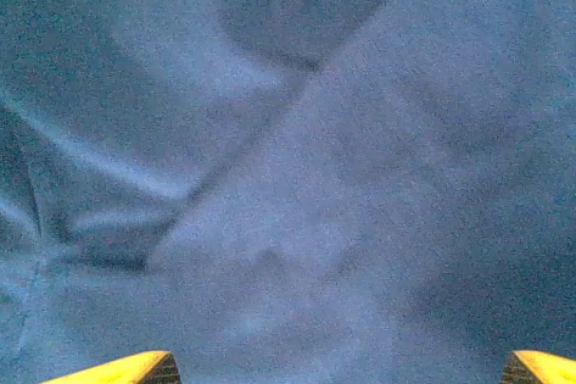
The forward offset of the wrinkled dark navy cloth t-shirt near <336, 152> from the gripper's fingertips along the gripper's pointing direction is 91 millimetres.
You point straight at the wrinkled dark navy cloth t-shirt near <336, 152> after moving 1 millimetre left and 12 millimetres up.
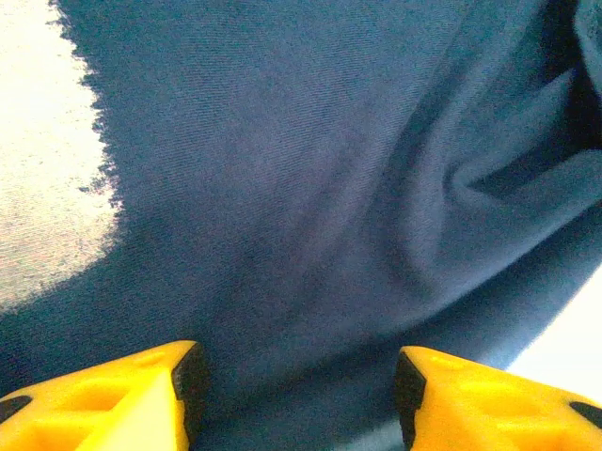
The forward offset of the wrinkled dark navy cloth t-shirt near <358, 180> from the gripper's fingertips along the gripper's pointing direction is 41 millimetres.
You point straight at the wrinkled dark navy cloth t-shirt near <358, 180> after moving 19 millimetres right and 35 millimetres up.
